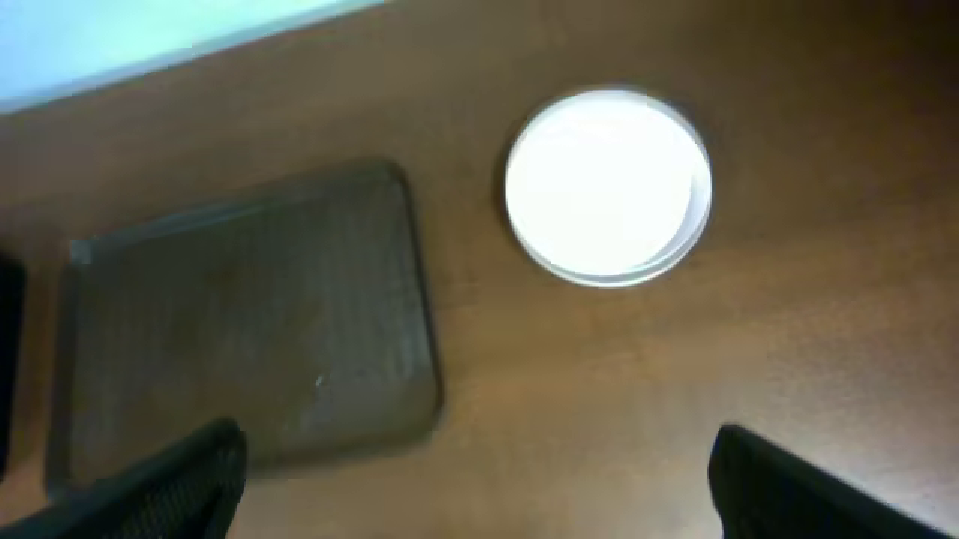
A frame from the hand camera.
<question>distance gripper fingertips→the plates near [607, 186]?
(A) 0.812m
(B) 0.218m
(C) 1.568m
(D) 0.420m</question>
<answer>(D)</answer>
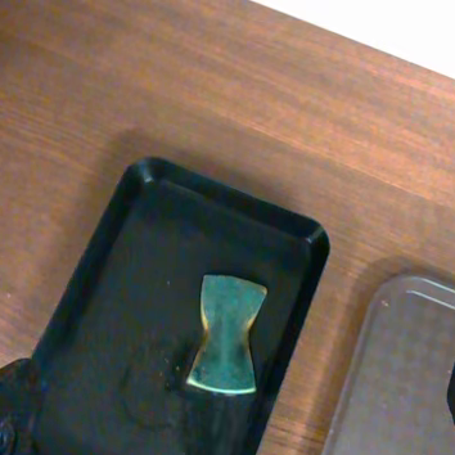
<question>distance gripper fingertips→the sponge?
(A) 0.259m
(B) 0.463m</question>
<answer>(A)</answer>
